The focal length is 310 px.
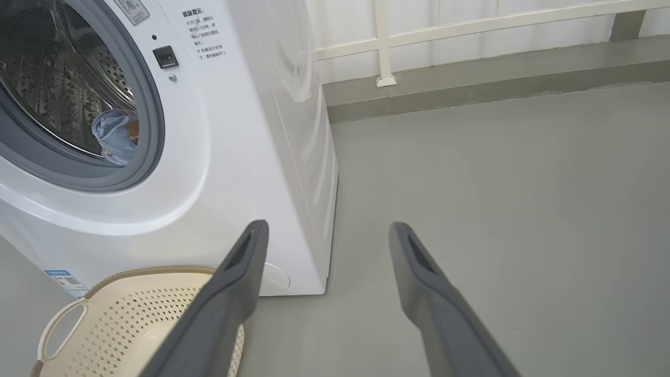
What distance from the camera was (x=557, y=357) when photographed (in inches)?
16.04

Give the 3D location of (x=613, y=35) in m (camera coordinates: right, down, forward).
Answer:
(0.952, -0.520, 1.020)

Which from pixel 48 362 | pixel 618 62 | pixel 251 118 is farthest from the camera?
pixel 618 62

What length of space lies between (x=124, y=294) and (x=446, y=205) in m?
0.663

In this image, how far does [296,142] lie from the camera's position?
0.440 metres

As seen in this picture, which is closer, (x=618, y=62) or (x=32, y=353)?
(x=32, y=353)

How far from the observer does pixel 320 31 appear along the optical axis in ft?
3.355

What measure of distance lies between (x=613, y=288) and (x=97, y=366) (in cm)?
83.6

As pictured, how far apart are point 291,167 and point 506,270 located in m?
0.401

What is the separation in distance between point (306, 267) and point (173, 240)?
21.9cm

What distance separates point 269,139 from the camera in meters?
0.352

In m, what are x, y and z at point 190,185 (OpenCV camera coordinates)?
(-0.204, -0.004, 0.419)

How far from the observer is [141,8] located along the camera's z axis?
11.20 inches

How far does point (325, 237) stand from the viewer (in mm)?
582

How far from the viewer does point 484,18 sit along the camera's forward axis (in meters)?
1.004

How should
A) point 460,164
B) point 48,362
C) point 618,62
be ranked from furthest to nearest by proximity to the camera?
point 618,62 → point 460,164 → point 48,362

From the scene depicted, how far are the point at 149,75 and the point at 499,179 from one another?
710mm

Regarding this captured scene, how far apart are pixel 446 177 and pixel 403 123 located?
33.6 centimetres

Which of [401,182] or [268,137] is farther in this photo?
[401,182]

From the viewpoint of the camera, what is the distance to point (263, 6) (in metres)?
0.350

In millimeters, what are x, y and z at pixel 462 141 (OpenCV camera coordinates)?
(362, -134, 871)

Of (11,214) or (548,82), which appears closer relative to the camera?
(11,214)

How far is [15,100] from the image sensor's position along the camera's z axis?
421 mm
